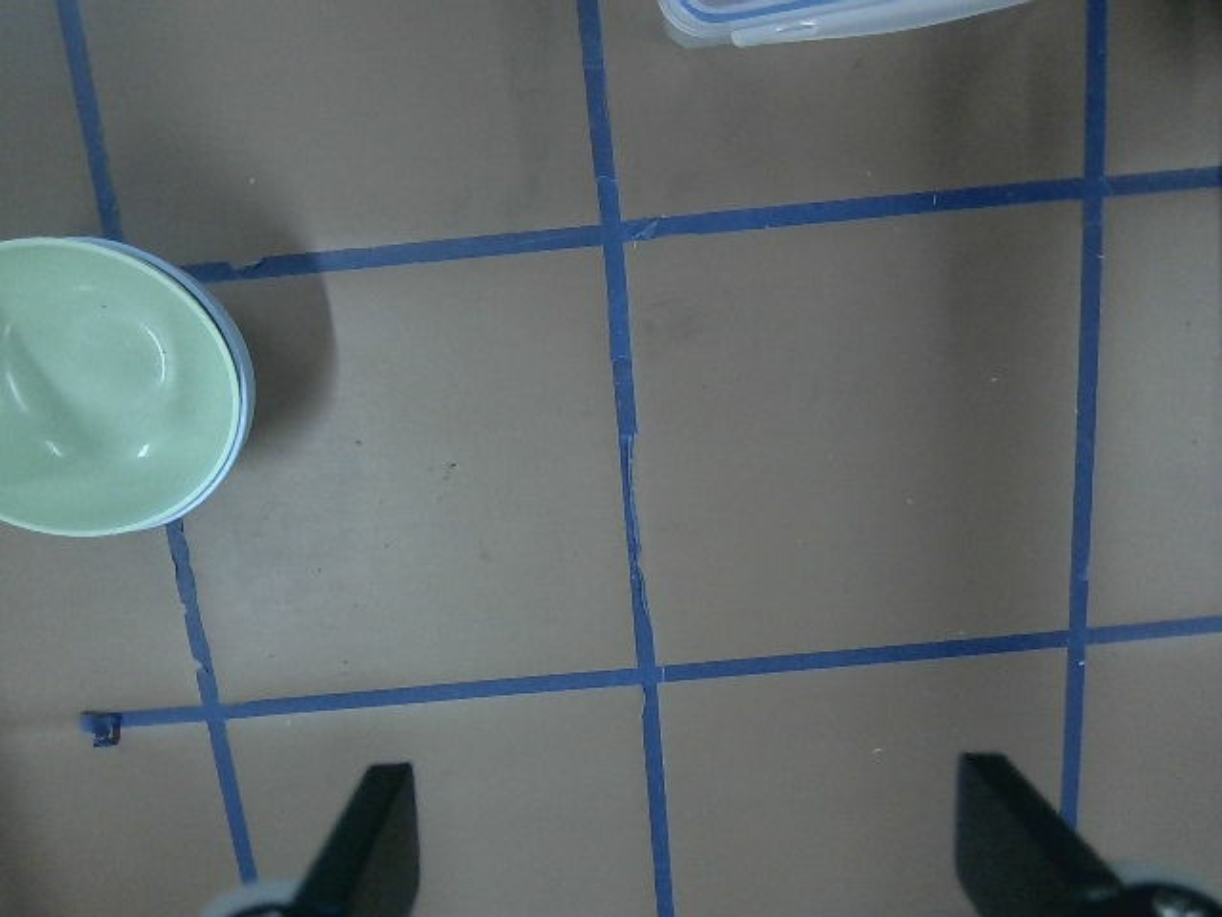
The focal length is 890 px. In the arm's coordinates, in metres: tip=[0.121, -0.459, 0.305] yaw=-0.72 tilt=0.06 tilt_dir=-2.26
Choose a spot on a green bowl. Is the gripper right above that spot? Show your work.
Green bowl: at (121, 400)
Where the gripper would land: (637, 467)
Offset right in the picture ≈ -0.256 m
Offset up in the picture ≈ 0.045 m
Picture right, in the arm's axes = (cos(yaw), sin(yaw)) = (cos(-0.72), sin(-0.72)) = (0.752, -0.659)
Picture up, in the arm's axes = (-sin(yaw), cos(yaw)) = (0.659, 0.752)
Move = offset right × picture right + offset up × picture up = -0.256 × (0.752, -0.659) + 0.045 × (0.659, 0.752) = (-0.163, 0.203) m
Target = tip + move = (0.121, -0.459) + (-0.163, 0.203) = (-0.042, -0.256) m
Distance to move = √((-0.163)² + 0.203²) = 0.260 m
Lined up (within 0.02 m)? 0.260 ≥ 0.02, so no
